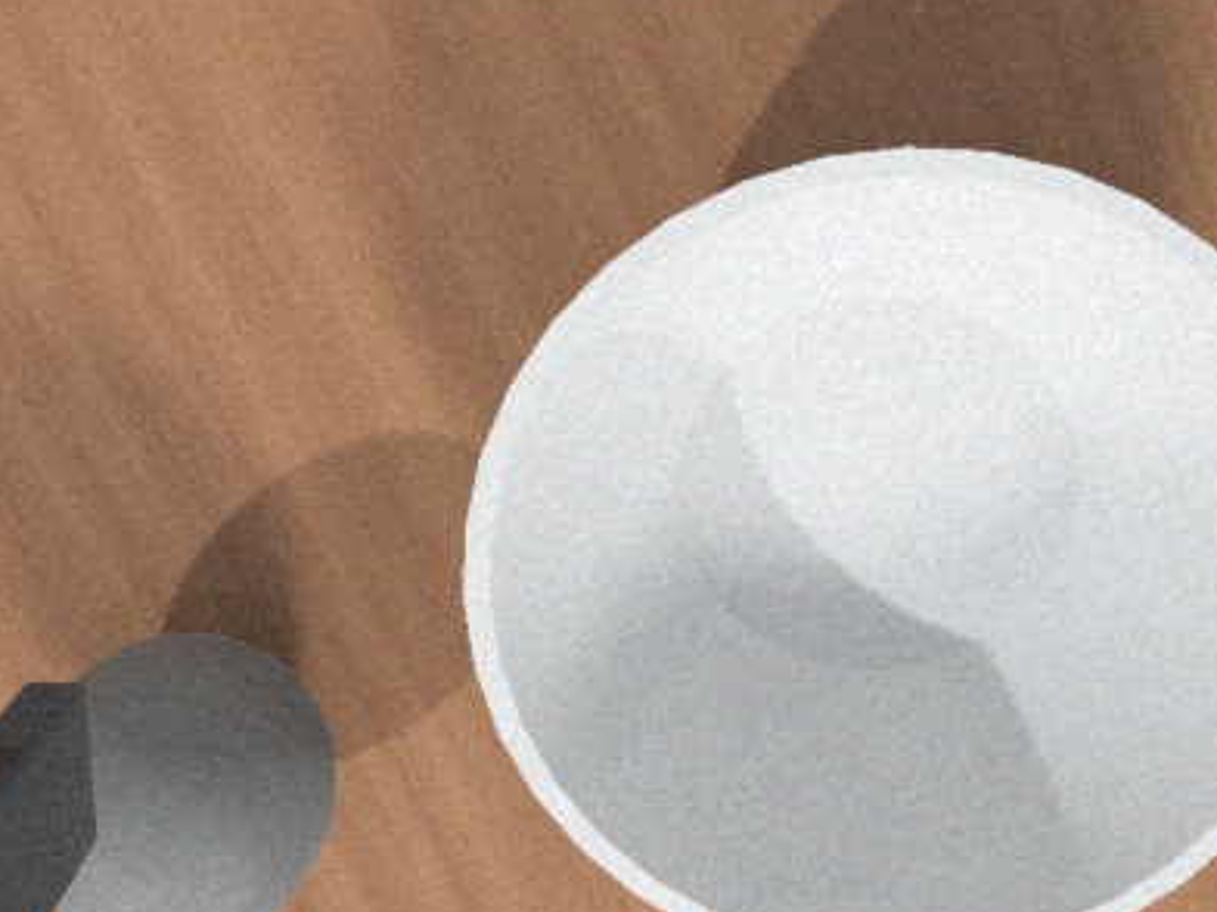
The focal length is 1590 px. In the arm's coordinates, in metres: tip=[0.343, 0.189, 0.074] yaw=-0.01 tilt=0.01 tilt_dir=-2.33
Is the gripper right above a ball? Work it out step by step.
Ball: pixel (197, 792)
Where the gripper would land: (679, 399)
Gap right in the picture ≈ -0.058 m
Gap up in the picture ≈ -0.040 m
Picture right, in the arm's axes = (cos(yaw), sin(yaw)) = (cos(-0.01), sin(-0.01)) = (1.000, -0.010)
Picture up, in the arm's axes = (-sin(yaw), cos(yaw)) = (0.010, 1.000)
Move = gap right · picture right + gap up · picture up = -0.058 · (1.000, -0.010) + (-0.040) · (0.010, 1.000) = (-0.058, -0.039) m
Goal = tip + move = (0.343, 0.189) + (-0.058, -0.039) = (0.285, 0.150) m
Length of the move = √((-0.058)² + (-0.039)²) = 0.070 m
Lined up (within 0.02 m)? 0.070 ≥ 0.02, so no
